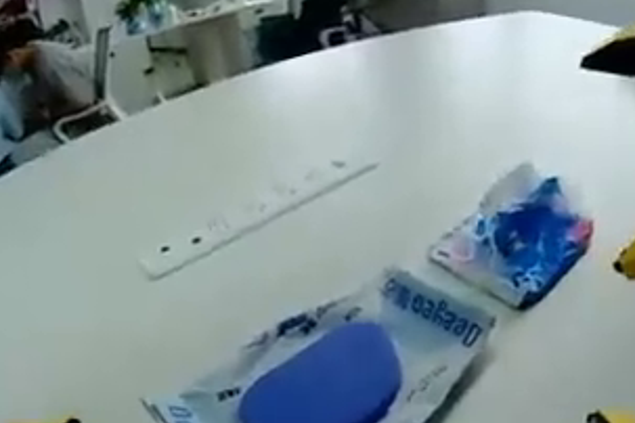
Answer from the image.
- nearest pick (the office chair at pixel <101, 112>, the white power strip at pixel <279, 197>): white power strip
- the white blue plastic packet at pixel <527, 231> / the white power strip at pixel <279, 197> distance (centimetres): 26.5
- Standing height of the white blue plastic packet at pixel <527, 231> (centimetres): 5.1
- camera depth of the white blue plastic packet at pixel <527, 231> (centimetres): 35.6
